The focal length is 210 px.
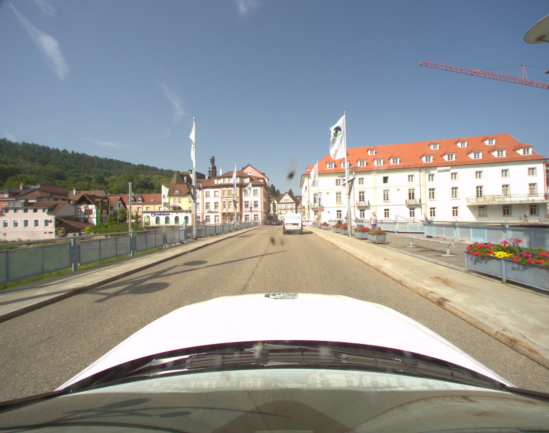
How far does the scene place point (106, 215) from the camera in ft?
206

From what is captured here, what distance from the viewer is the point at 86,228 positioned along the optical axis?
53733 millimetres

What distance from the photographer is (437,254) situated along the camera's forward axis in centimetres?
719

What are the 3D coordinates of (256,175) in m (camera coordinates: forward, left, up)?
(62.71, 6.55, 12.00)

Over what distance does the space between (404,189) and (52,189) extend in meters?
96.9

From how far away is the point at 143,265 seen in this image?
6.61 m

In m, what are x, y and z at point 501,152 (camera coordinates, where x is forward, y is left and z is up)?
(37.12, -40.32, 11.13)

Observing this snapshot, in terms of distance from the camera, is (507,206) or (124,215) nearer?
(507,206)

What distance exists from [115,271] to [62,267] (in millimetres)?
1403

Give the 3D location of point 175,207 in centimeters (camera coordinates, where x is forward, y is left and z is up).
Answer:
(6655, 3343, 258)

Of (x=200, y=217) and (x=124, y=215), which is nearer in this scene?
(x=200, y=217)

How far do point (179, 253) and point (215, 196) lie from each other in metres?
47.9

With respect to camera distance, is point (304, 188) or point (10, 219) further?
point (10, 219)

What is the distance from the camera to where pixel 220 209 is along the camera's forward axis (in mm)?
54194

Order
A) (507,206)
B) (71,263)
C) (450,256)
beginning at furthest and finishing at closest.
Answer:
1. (507,206)
2. (450,256)
3. (71,263)

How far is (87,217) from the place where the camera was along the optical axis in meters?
58.6

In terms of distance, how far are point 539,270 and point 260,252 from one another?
759 centimetres

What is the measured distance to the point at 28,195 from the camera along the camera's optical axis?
56418 mm

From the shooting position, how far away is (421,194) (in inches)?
1518

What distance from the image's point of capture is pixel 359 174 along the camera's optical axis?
135 feet

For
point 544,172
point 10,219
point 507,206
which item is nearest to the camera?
point 544,172

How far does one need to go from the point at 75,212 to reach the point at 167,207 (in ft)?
75.2

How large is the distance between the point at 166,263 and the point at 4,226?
77.6m
